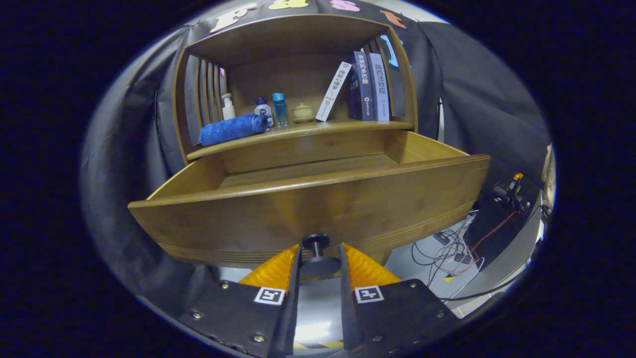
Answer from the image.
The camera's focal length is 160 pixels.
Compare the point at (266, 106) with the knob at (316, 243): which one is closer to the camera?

knob at (316, 243)

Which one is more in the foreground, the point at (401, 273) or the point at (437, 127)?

point at (401, 273)

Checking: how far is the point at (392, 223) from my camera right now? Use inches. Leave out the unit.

6.4

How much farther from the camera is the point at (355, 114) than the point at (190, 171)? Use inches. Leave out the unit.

8.9

